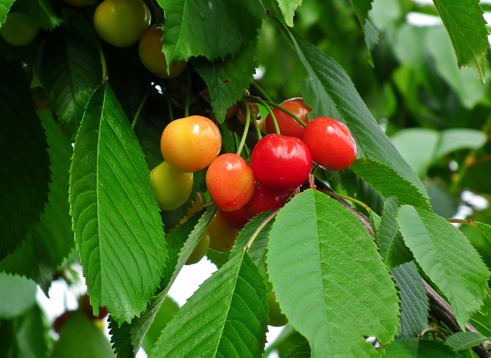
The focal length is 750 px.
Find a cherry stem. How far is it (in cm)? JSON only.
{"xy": [245, 130], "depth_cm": 29.1}
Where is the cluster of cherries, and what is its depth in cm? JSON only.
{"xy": [243, 177], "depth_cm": 27.4}
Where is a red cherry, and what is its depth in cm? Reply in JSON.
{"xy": [281, 161], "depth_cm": 26.5}
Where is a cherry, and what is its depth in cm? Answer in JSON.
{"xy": [190, 143], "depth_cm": 27.5}
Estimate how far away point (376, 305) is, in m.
0.231
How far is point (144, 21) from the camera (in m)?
0.309
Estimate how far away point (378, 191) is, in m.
0.297
